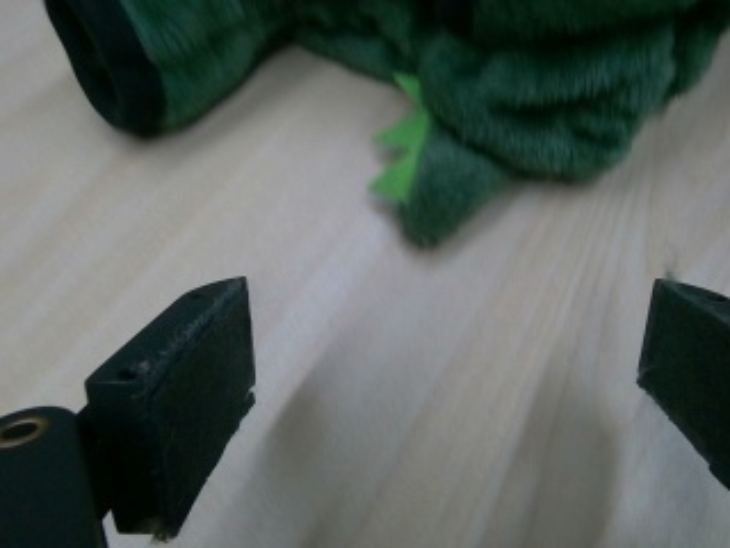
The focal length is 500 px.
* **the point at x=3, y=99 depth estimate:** 17.3 centimeters
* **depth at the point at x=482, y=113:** 12.7 centimeters
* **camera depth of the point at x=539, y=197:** 13.6 centimeters
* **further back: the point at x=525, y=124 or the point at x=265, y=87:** the point at x=265, y=87
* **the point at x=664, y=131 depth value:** 14.3 centimeters
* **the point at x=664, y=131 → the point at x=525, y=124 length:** 5.1 centimeters
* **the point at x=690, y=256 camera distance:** 12.4 centimeters
